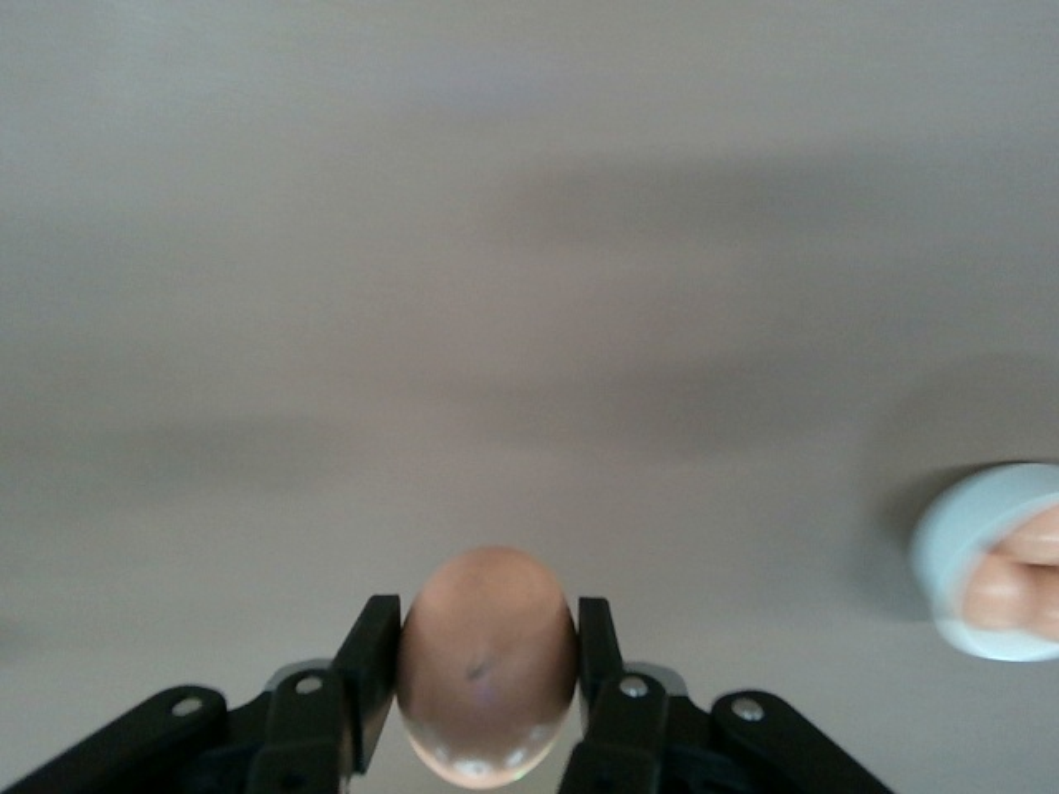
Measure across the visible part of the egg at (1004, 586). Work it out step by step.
Actual size ≈ 4.1 cm
Opposite edges: (985, 628), (1016, 562)
Apparent size = sqrt((1016 - 985)^2 + (628 - 562)^2) = 73 px
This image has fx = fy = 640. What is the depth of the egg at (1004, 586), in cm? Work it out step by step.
Depth = focal length * actual size / apparent size = 640 * 4.1 / 73 = 35.9 cm
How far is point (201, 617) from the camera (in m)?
0.372
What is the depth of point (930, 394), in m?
0.338
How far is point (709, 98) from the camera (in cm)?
27.0
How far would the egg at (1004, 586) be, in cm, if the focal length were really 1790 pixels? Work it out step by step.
Depth = focal length * actual size / apparent size = 1790 * 4.1 / 73 = 100.5 cm
